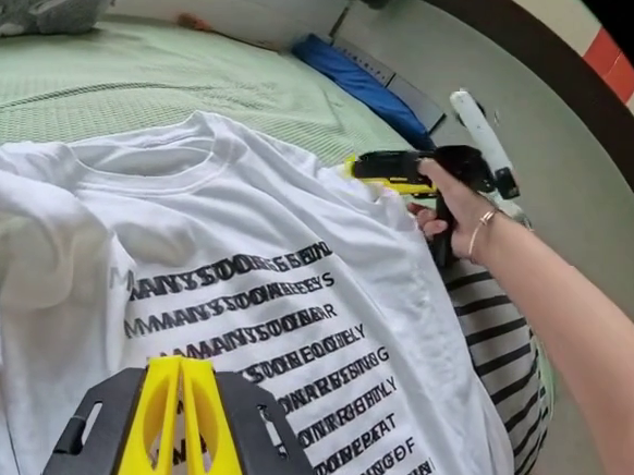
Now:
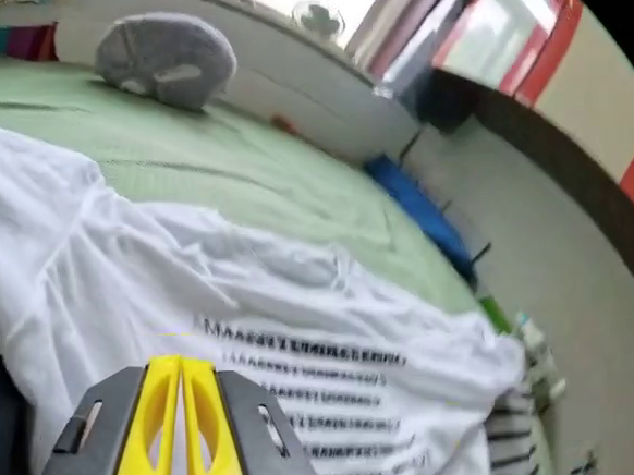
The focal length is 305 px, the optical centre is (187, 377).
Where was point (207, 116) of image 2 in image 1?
[100, 32]
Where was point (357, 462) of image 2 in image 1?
[339, 392]
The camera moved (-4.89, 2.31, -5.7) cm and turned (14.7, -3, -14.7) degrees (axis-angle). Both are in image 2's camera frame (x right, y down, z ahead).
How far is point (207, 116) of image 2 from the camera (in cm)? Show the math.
In image 1: (100, 32)
Lens distortion: too large to triangulate
Depth by eye ≈ 90.1 cm
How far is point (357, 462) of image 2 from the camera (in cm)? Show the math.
In image 1: (339, 392)
Lens distortion: too large to triangulate
Depth by eye ≈ 30.3 cm
